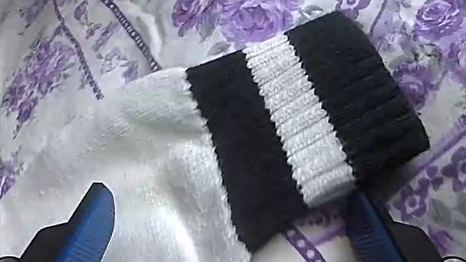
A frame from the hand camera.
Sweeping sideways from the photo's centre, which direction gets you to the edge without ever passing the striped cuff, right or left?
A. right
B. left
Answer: B. left
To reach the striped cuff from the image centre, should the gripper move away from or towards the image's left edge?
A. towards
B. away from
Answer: B. away from
